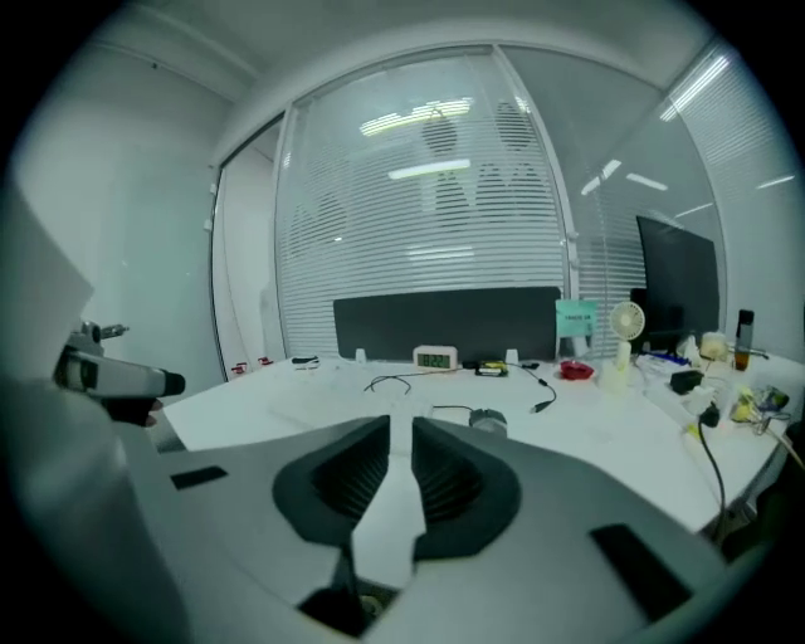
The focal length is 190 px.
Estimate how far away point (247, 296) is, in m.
1.623
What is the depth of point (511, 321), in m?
0.548
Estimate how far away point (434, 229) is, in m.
0.639
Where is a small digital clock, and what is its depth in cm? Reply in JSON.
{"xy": [429, 356], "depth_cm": 58.6}
